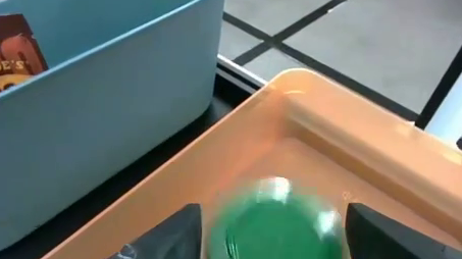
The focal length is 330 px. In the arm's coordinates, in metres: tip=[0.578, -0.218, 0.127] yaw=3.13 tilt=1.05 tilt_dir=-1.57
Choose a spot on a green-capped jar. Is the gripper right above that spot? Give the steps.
Green-capped jar: pixel (276, 245)
Going straight down, the gripper lands at: (281, 221)
Gap right in the image ~ -0.003 m
Gap up in the image ~ -0.011 m
Image right, in the arm's axes = (cos(yaw), sin(yaw)) = (cos(3.13), sin(3.13)) = (-1.000, 0.012)
Image up, in the arm's axes = (-sin(yaw), cos(yaw)) = (-0.012, -1.000)
Move = gap right * image right + gap up * image up = -0.003 * (-1.000, 0.012) + (-0.011) * (-0.012, -1.000) = (0.003, 0.011) m
Goal = tip + move = (0.578, -0.218) + (0.003, 0.011) = (0.581, -0.207) m
Distance to move = sqrt(0.003**2 + 0.011**2) = 0.011 m
Lined up (within 0.02 m)? 0.011 < 0.02, so yes
